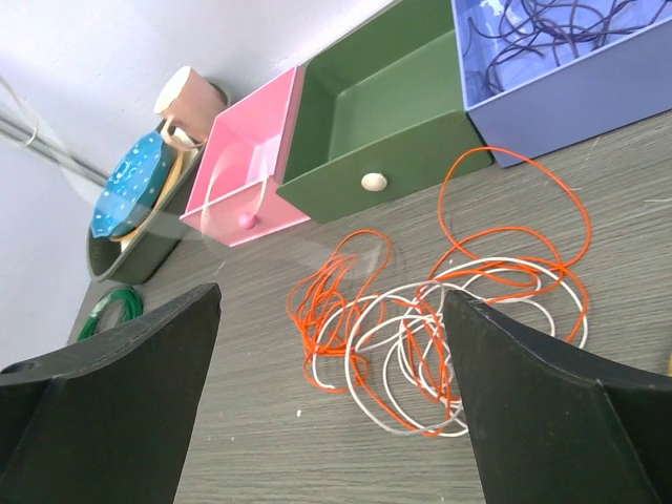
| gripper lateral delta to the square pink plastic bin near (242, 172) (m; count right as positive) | -0.129 |
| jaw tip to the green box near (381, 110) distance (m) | 0.344 |
